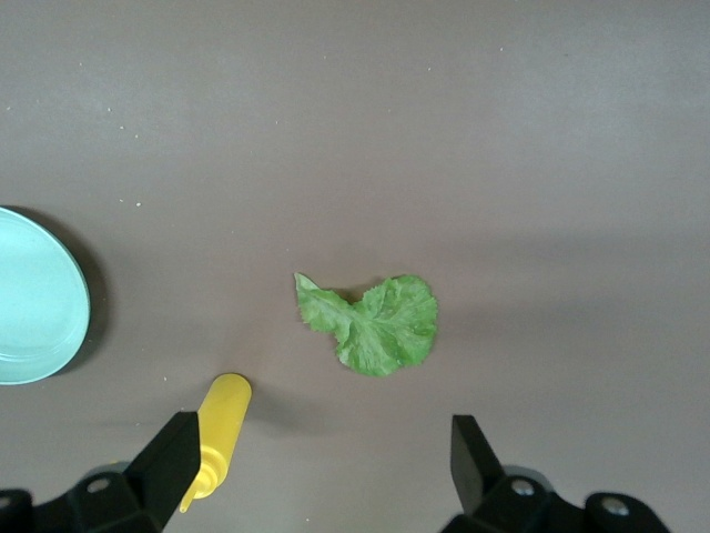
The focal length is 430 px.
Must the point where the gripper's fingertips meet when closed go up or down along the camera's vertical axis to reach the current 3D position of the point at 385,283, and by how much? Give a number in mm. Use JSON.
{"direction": "up", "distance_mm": 43}

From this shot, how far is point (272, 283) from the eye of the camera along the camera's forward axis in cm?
47.3

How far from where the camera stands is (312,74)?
0.420 meters

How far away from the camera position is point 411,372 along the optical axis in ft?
1.659

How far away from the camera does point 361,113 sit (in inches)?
16.94

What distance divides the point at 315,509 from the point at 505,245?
40.9 centimetres

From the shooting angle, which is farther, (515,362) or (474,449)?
(515,362)

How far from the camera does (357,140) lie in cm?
43.7

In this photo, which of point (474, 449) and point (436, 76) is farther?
point (436, 76)

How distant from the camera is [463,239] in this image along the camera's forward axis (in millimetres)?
466

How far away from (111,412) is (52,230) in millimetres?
223

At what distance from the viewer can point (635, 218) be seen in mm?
465

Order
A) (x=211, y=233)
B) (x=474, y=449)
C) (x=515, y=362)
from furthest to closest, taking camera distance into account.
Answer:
(x=515, y=362), (x=211, y=233), (x=474, y=449)

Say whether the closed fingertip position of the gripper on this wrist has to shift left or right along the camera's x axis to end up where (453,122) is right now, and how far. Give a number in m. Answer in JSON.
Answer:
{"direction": "right", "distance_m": 0.108}

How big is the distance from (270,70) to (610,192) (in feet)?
1.234

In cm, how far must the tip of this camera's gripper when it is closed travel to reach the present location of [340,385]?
35.4

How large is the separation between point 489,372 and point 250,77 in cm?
41.6

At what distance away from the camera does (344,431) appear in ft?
1.720

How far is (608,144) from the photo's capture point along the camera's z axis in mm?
444

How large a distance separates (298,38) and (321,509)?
55.3 cm

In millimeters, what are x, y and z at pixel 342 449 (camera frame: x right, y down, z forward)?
(-19, 224, 531)

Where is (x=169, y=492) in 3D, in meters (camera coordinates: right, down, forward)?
(-0.056, 0.066, 0.126)

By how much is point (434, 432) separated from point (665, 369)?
0.946 ft

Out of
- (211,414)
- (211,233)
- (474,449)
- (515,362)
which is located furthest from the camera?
(515,362)

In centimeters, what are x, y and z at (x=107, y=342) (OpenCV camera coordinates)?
(-28.7, 8.5, 48.7)

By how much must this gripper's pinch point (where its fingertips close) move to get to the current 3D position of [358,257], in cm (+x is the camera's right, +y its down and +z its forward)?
(1.2, -7.2, 30.5)

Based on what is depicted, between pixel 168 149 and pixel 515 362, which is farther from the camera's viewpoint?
pixel 515 362
